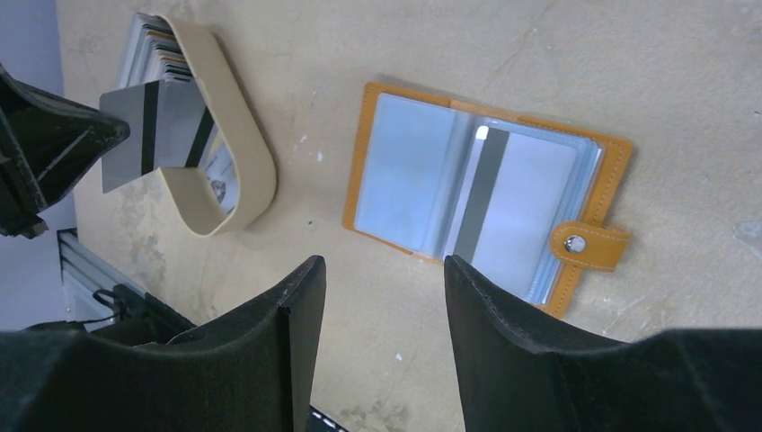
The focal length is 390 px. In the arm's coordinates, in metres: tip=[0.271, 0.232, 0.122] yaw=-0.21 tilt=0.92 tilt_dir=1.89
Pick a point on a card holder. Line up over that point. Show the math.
Card holder: pixel (482, 182)
Going straight down, the gripper lands at: (476, 229)
Gap right in the image ~ 0.003 m
Gap up in the image ~ 0.027 m
Image right, in the arm's axes = (cos(yaw), sin(yaw)) = (cos(-0.21), sin(-0.21)) = (0.978, -0.208)
Image up, in the arm's axes = (-sin(yaw), cos(yaw)) = (0.208, 0.978)
Move = gap right * image right + gap up * image up = 0.003 * (0.978, -0.208) + 0.027 * (0.208, 0.978) = (0.009, 0.026) m
Goal = tip + move = (0.271, 0.232) + (0.009, 0.026) = (0.280, 0.258) m
Distance to move = sqrt(0.009**2 + 0.026**2) = 0.028 m
Already lined up (within 0.02 m)? 0.028 >= 0.02, so no
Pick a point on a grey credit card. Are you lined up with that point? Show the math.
Grey credit card: pixel (165, 112)
Going straight down, the gripper lands at: (476, 229)
Gap right in the image ~ -0.239 m
Gap up in the image ~ 0.080 m
Image right, in the arm's axes = (cos(yaw), sin(yaw)) = (cos(-0.21), sin(-0.21)) = (0.978, -0.208)
Image up, in the arm's axes = (-sin(yaw), cos(yaw)) = (0.208, 0.978)
Move = gap right * image right + gap up * image up = -0.239 * (0.978, -0.208) + 0.080 * (0.208, 0.978) = (-0.217, 0.128) m
Goal = tip + move = (0.271, 0.232) + (-0.217, 0.128) = (0.054, 0.360) m
Distance to move = sqrt((-0.217)**2 + 0.128**2) = 0.252 m
Lined up (within 0.02 m)? 0.252 >= 0.02, so no
